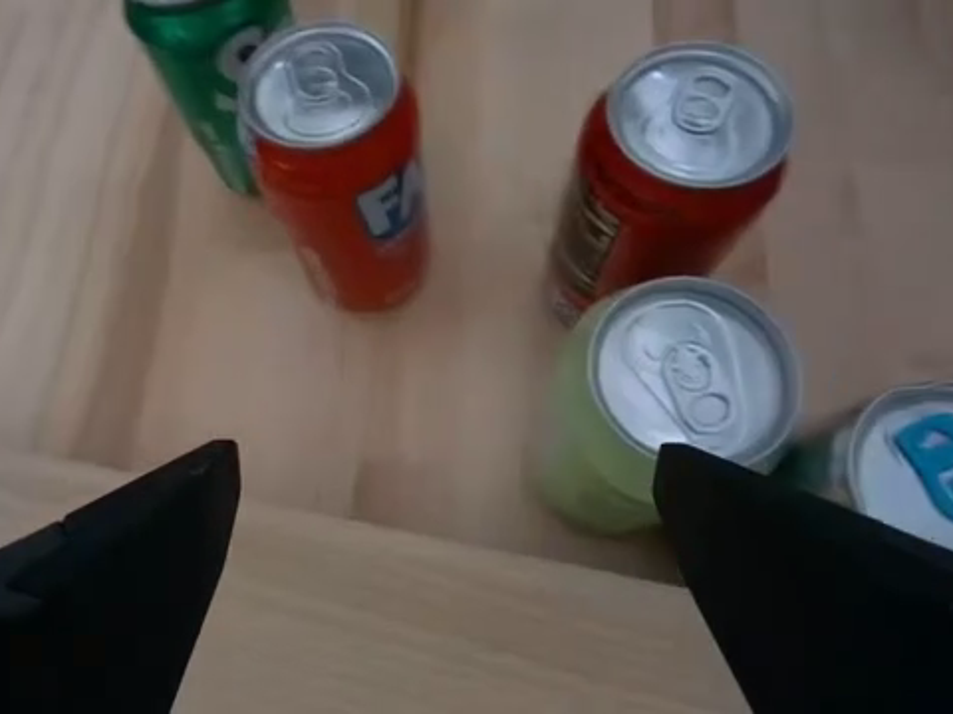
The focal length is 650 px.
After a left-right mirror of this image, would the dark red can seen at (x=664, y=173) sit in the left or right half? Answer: left
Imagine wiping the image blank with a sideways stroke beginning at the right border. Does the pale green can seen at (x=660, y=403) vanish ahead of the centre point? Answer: yes
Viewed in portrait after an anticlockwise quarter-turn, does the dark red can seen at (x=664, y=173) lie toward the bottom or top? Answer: top
